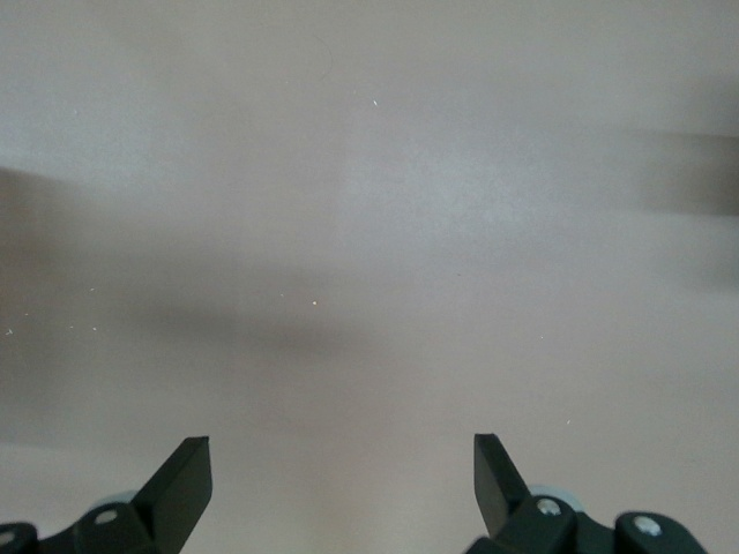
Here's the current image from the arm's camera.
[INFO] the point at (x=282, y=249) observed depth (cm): 61
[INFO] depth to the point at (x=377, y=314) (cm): 62
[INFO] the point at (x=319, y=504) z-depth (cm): 65
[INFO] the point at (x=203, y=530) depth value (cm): 67
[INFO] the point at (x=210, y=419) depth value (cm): 64
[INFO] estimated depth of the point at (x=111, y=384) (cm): 64
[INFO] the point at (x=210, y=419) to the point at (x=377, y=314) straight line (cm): 29
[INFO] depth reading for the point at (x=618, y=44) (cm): 56
